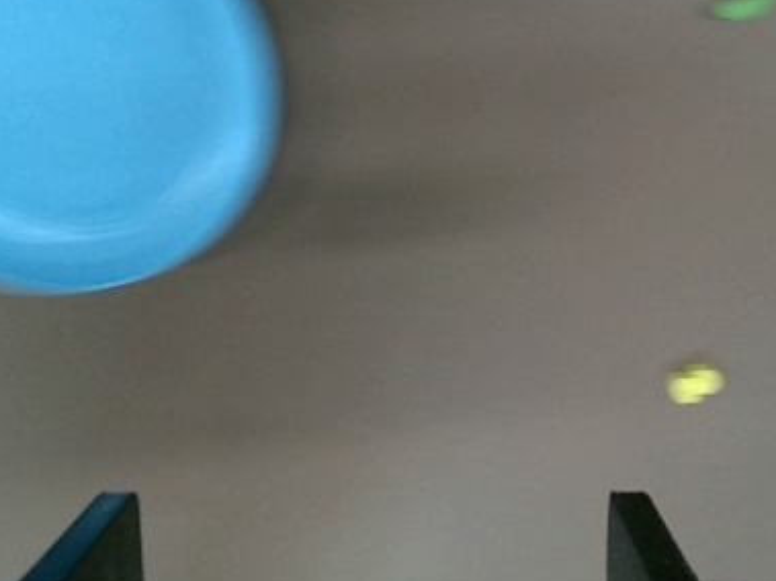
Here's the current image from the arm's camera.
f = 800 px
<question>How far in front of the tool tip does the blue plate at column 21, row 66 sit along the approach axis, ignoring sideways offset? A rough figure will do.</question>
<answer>Close to 0.20 m.</answer>
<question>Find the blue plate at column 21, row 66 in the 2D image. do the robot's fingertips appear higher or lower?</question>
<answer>The robot's fingertips are lower in the 2D image.</answer>
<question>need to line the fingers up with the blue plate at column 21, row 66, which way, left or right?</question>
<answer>Left!</answer>
